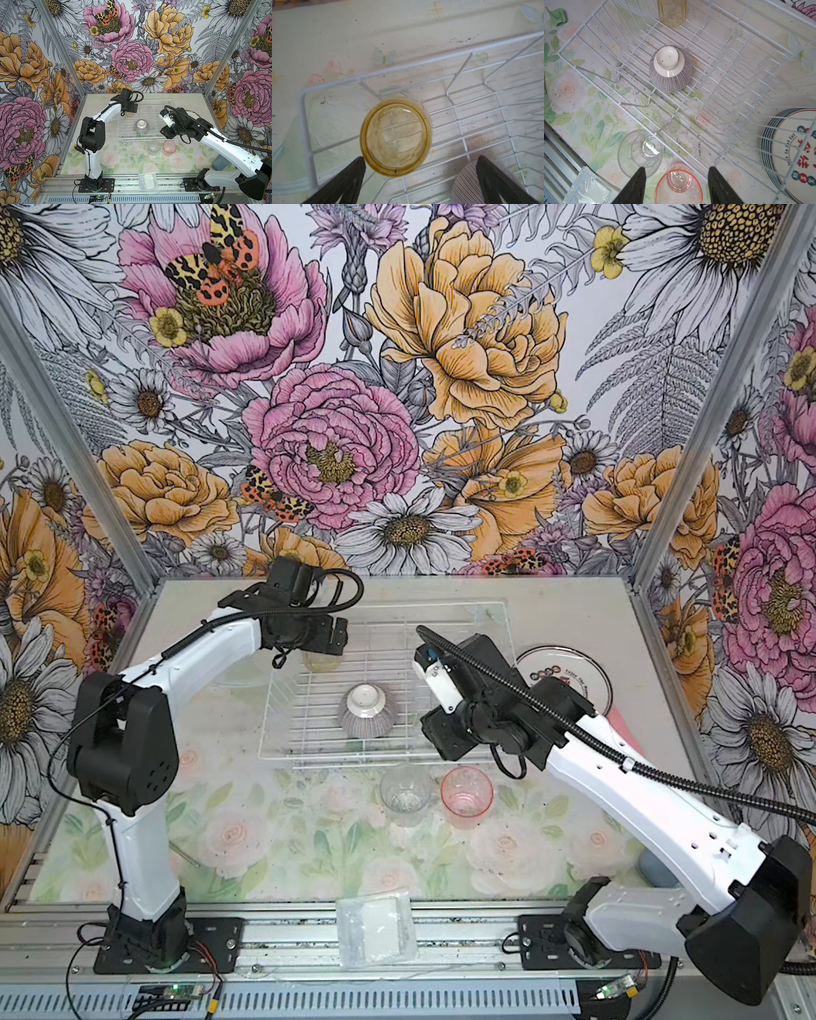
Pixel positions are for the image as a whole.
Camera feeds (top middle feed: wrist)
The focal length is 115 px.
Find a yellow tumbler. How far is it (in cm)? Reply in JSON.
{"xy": [395, 137], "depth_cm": 20.6}
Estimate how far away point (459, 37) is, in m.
0.238
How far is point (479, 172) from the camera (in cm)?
9.8
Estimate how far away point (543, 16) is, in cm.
25.9
